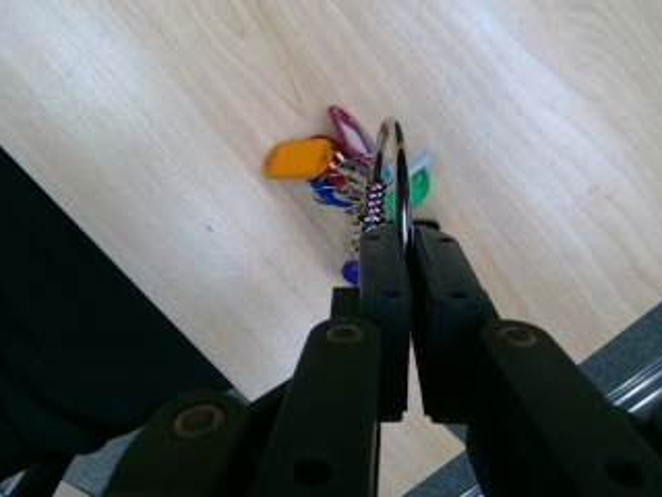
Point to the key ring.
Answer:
(392,164)

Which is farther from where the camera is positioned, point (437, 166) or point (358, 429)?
point (437, 166)

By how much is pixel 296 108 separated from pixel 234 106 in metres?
0.033

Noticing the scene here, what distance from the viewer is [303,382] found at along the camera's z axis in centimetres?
6.4

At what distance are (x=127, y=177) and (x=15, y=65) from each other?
7.5cm

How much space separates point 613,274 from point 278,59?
0.236m

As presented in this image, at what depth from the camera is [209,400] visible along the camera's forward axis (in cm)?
6.3

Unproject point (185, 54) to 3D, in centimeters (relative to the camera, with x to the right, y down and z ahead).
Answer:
(-7.5, -10.0, 23.8)

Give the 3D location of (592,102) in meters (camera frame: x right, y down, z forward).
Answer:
(0.149, -0.083, 0.244)

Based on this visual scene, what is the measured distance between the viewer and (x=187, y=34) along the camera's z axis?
236 mm

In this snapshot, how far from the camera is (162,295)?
0.268 meters

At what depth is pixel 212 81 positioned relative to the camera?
241mm

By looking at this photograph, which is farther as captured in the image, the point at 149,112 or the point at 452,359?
the point at 149,112

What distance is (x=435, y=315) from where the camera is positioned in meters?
0.079

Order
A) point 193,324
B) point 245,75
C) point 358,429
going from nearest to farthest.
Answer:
1. point 358,429
2. point 245,75
3. point 193,324

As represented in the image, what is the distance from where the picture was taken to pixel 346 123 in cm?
24.1

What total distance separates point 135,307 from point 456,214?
0.824 ft

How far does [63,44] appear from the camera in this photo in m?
0.238
